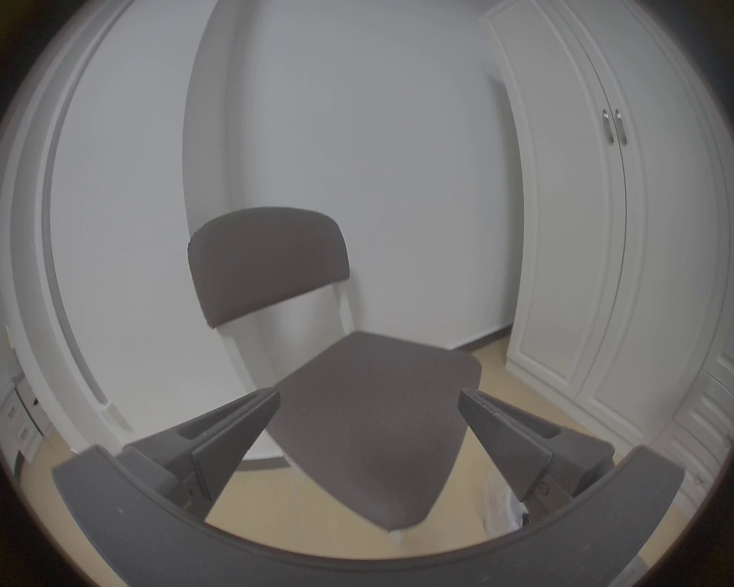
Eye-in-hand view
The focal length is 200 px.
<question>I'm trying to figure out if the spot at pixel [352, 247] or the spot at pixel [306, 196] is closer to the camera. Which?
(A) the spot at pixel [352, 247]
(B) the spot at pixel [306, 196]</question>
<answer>(B)</answer>
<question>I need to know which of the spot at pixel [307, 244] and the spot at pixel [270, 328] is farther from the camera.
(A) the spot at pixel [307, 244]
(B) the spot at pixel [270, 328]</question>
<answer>(B)</answer>
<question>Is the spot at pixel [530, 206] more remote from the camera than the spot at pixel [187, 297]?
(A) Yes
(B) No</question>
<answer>(A)</answer>
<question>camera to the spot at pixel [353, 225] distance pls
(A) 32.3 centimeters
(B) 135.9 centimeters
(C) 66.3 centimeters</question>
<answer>(C)</answer>
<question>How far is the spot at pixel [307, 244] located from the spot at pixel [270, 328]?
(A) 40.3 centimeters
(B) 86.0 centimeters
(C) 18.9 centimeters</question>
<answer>(A)</answer>
